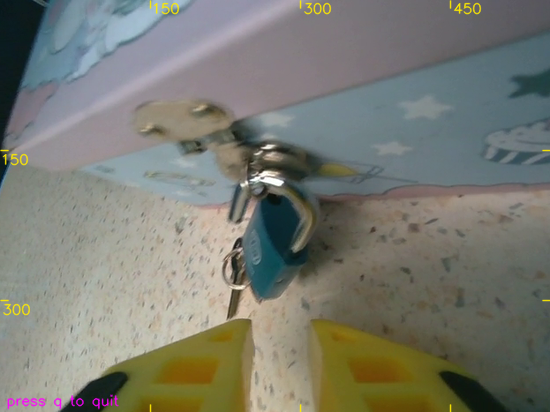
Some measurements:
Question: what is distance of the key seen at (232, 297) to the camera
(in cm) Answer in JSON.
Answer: {"value_cm": 12.9}

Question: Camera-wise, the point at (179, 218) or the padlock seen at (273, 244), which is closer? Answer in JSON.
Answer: {"value": "padlock seen at (273, 244)"}

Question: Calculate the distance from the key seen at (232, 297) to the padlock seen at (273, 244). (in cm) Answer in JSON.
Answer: {"value_cm": 4.7}

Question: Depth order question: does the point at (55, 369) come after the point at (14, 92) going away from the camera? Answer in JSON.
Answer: {"value": false}

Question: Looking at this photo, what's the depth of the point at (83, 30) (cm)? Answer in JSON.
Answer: {"value_cm": 7.8}

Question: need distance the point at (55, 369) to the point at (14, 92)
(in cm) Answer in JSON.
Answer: {"value_cm": 50.0}

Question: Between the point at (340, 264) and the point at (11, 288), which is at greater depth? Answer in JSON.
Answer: {"value": "point at (11, 288)"}

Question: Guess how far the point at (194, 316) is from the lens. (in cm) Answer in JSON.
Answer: {"value_cm": 14.1}

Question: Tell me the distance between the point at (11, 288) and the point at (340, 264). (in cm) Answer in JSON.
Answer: {"value_cm": 34.6}

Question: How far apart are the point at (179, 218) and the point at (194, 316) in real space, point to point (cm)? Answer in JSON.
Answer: {"value_cm": 4.9}

